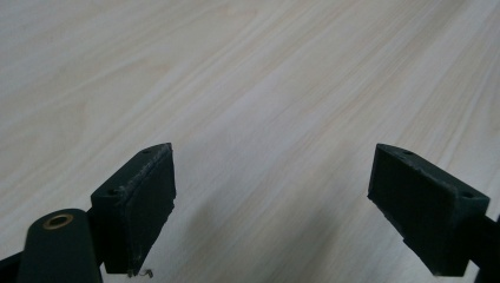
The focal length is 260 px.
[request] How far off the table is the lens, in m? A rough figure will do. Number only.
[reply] 0.12
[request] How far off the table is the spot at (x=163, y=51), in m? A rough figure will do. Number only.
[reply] 0.00
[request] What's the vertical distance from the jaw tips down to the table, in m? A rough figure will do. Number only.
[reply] 0.02
